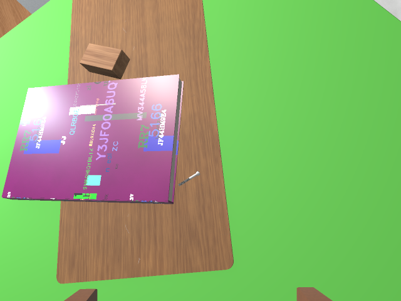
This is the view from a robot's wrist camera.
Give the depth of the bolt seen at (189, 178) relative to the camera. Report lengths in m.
0.339 metres
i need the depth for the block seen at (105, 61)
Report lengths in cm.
39.6 centimetres
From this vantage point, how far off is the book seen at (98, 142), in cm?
36.8 centimetres
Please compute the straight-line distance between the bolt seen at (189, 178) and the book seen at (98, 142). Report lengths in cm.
12.1 centimetres
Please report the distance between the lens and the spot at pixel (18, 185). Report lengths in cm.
38.0 centimetres
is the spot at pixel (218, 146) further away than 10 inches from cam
yes
